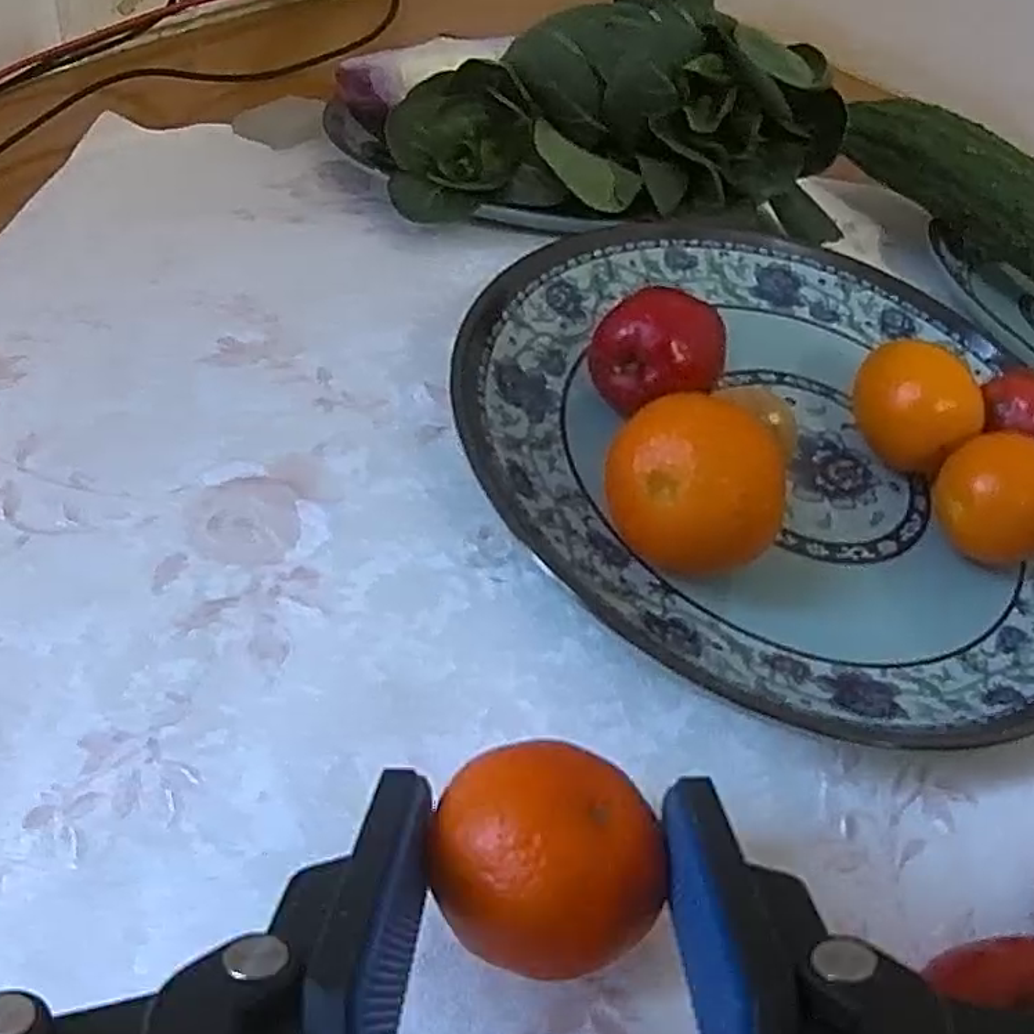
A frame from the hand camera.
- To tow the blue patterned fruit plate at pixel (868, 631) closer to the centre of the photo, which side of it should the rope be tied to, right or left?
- left
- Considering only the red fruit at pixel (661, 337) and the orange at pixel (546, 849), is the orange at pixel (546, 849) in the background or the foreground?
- the foreground
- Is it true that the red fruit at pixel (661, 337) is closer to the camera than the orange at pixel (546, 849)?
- no
